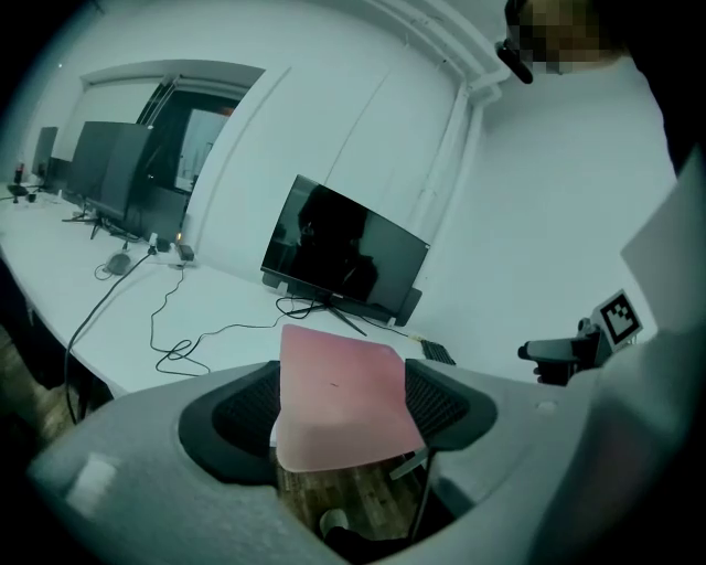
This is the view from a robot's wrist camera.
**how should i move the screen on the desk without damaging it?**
hold it by the frame and stand, and watch the cables

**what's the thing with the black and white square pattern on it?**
it's a printed square marker tag, mounted on a dark gripper-like device.

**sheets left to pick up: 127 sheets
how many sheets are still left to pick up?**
there are 127 sheets left to pick up.

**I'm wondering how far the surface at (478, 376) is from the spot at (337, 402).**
0.337 m

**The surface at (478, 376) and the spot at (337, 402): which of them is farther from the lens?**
The spot at (337, 402)

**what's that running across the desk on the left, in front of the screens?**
black cables

